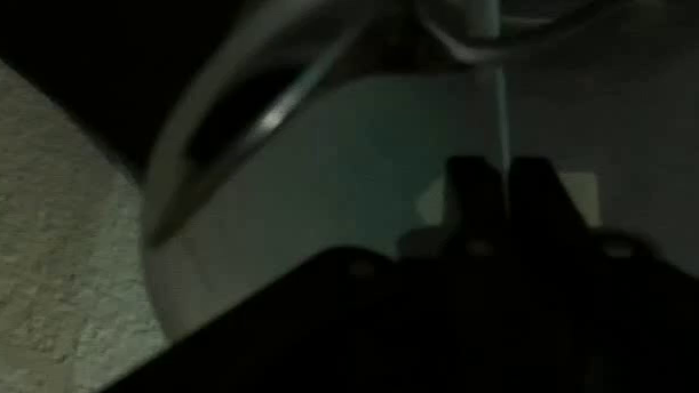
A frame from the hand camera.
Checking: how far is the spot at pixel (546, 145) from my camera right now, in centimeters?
That's 20.9 cm.
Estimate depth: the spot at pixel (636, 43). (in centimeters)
It's roughly 21.0 cm from the lens.
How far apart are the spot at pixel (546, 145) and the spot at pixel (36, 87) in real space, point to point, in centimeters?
It comes to 14.6 cm.
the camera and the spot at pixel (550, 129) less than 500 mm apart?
yes
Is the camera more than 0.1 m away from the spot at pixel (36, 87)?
yes
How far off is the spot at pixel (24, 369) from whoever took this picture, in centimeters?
20.4 cm, roughly.
